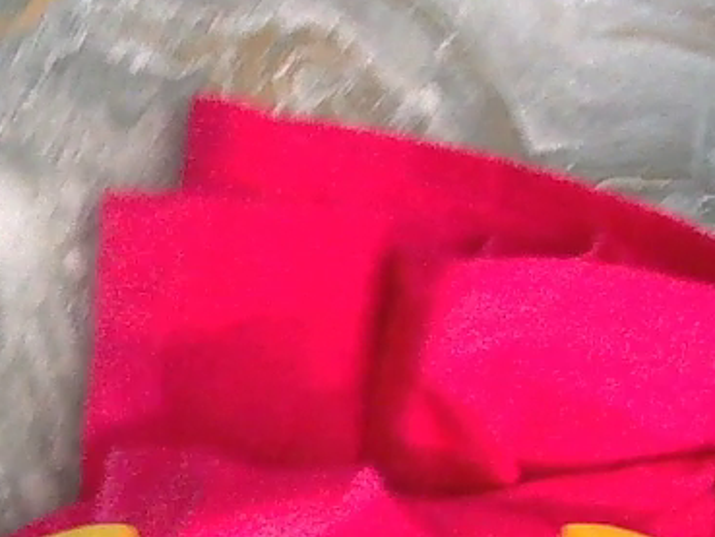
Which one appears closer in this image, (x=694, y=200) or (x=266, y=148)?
(x=266, y=148)

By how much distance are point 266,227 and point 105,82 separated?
0.130 ft

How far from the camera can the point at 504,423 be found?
154 millimetres

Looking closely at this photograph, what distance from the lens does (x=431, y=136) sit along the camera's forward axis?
0.184 meters

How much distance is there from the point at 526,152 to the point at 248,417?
0.348ft

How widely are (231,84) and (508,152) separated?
7.9 centimetres

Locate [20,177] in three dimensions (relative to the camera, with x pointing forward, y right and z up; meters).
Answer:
(0.130, -0.059, 0.016)

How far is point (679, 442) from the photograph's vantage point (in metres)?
0.171

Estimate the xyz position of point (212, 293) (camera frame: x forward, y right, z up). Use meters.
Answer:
(0.141, -0.027, -0.005)

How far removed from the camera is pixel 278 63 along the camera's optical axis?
16.0cm

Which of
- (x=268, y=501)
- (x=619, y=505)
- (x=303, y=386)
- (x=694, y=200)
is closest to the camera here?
(x=268, y=501)

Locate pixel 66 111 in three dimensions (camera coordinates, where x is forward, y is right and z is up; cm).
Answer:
(13.5, -5.2, 2.8)

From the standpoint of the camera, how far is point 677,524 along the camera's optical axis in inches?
6.92

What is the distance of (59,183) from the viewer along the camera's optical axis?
13.4 centimetres

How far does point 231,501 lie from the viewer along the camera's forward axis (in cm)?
12.3

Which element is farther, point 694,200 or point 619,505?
point 694,200

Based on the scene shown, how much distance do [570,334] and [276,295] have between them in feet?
0.197

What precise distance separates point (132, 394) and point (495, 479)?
0.075 meters

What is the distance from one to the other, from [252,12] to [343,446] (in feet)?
0.295

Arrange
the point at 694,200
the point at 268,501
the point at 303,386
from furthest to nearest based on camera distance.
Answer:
1. the point at 694,200
2. the point at 303,386
3. the point at 268,501

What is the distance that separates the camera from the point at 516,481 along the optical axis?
160 mm

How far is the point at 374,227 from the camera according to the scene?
0.157 metres

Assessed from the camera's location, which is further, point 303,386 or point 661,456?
point 661,456
